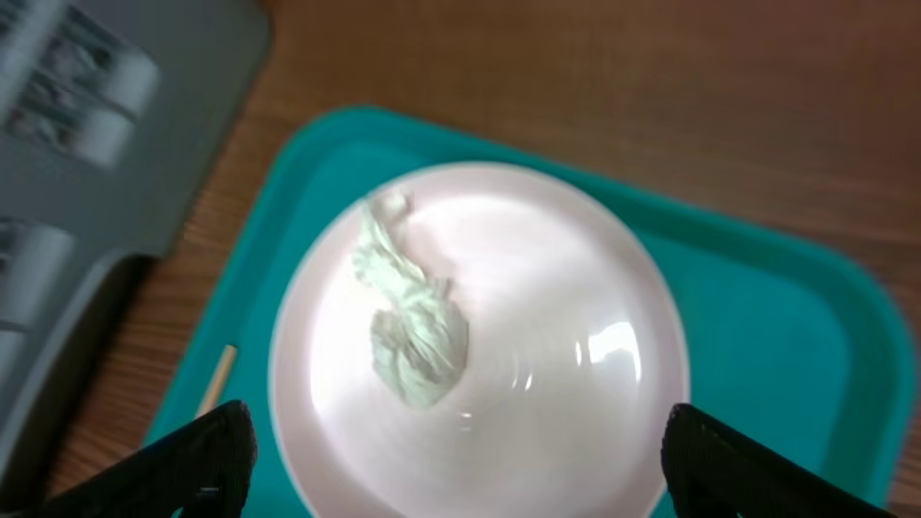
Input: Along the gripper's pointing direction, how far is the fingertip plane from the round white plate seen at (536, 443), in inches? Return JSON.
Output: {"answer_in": 3.3}
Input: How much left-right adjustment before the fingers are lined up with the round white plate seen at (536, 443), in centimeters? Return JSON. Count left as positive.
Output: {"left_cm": -3.5}
